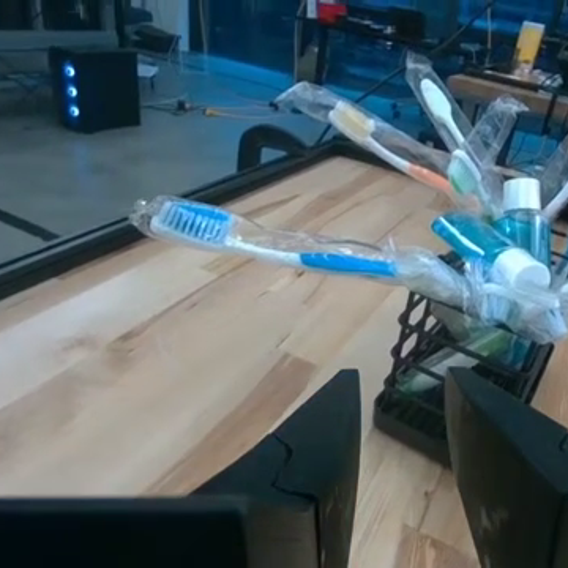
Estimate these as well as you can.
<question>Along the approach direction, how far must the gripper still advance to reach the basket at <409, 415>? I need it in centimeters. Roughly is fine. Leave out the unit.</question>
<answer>16</answer>
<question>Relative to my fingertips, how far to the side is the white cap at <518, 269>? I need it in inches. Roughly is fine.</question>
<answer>right: 2</answer>
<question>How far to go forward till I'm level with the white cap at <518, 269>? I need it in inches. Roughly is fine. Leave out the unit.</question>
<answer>4</answer>
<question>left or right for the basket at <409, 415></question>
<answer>right</answer>
